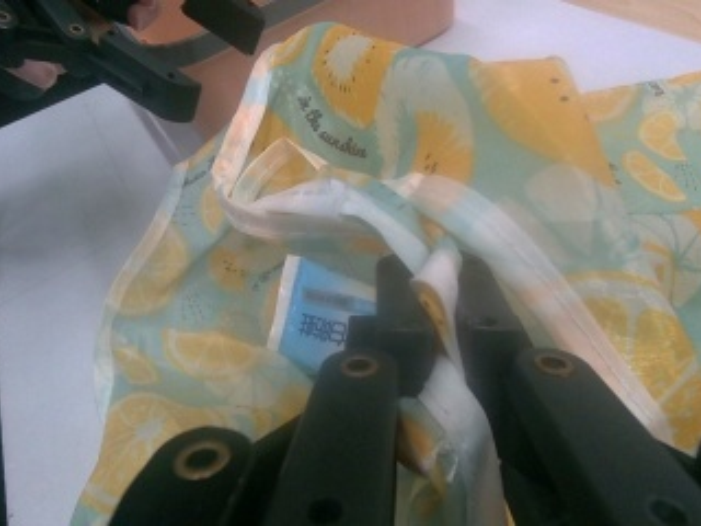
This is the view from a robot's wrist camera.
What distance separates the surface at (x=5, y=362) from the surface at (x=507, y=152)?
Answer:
30.8 cm
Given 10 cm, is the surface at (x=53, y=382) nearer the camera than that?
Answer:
nope
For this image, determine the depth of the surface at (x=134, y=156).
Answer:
40.4 cm
